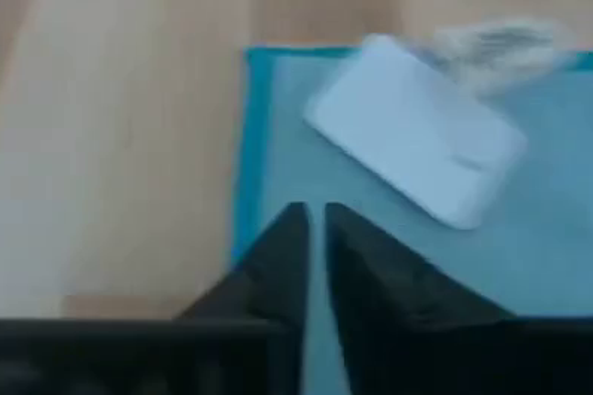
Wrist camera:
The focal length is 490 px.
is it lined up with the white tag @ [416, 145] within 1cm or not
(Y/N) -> N
